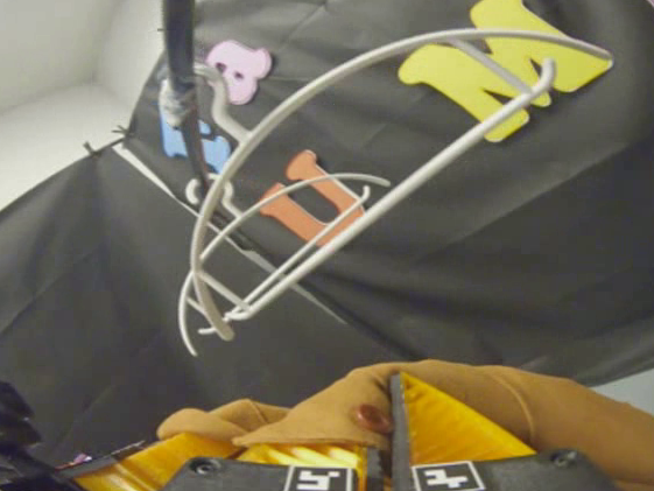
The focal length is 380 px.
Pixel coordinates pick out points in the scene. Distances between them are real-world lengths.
line length pixel (539, 482) to pixel (241, 471): 0.07 meters.
pixel (539, 482) depth estimate: 0.06 meters.
depth of pixel (536, 167): 0.85 meters.
